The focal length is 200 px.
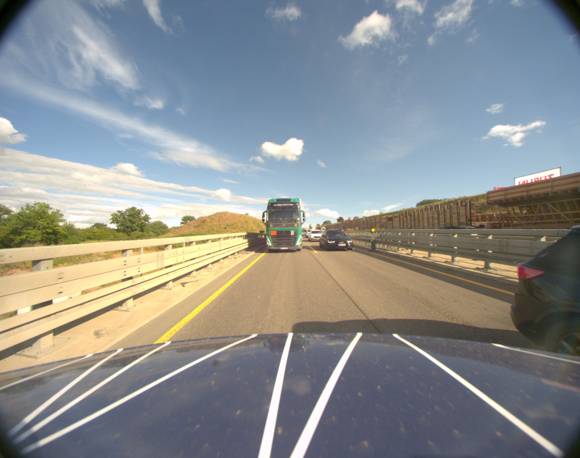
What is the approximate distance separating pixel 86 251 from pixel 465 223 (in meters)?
66.0

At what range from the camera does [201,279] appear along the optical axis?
22.3 feet

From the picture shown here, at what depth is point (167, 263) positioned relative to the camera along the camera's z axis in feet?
16.1

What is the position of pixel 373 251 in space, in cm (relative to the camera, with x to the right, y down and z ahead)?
(524, 128, 1293)

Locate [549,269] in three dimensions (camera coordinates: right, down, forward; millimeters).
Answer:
(2530, 375, 1997)

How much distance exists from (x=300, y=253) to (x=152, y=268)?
1004 centimetres

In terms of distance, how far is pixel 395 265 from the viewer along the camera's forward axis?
28.9ft

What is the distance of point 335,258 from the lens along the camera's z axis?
1093 centimetres

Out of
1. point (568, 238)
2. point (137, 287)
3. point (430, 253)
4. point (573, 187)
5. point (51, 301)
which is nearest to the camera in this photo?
point (568, 238)

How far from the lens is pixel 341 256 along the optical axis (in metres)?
11.6

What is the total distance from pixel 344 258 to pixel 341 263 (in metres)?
1.68

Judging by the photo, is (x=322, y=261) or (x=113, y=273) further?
(x=322, y=261)

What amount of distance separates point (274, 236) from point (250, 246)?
8.58ft

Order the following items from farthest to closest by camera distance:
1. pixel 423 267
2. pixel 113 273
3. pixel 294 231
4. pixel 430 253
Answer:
pixel 294 231, pixel 430 253, pixel 423 267, pixel 113 273

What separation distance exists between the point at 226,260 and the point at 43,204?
3897 inches

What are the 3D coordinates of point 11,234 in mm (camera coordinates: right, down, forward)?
(-96898, 947, 70632)

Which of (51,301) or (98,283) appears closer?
(51,301)

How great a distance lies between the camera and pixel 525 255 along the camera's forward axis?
2313mm

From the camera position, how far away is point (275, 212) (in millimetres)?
14863

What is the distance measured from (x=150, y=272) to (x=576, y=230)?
2913cm

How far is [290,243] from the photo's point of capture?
13.2 m

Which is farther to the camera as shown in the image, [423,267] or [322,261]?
[322,261]

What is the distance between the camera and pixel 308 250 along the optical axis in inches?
619
